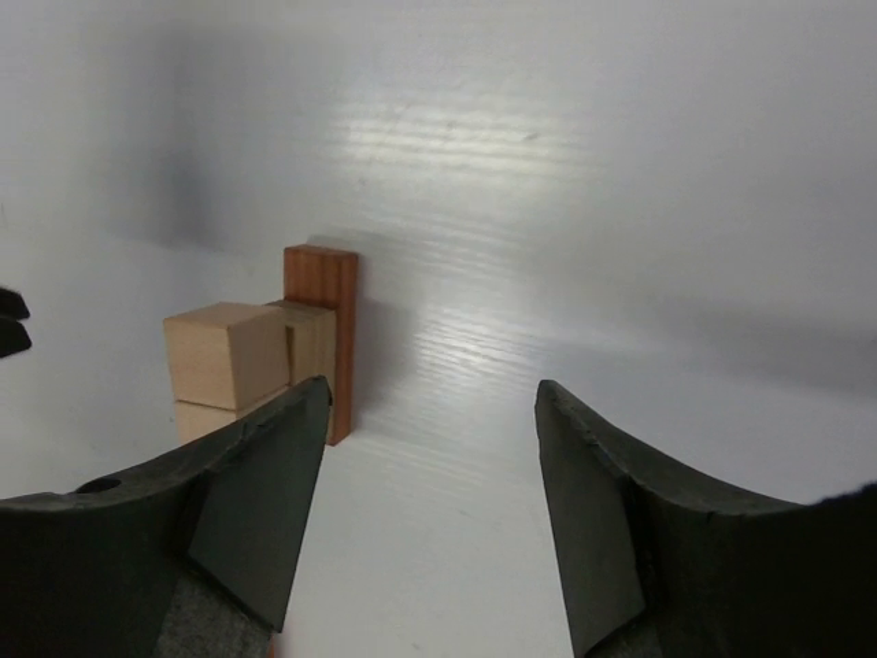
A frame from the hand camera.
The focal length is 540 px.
The forward offset of the tan cube seen at (226, 348) from the gripper's fingertips along the gripper's pointing direction is 0.026 m.
The sideways correction needed to align the end effector with the reddish-brown block seen at (321, 274) is 0.050 m left.
In this image, the depth of the reddish-brown block seen at (321, 274) is roughly 0.229 m.
Taken left-right from the claw, the tan cube seen at (226, 348) is located 0.068 m left.
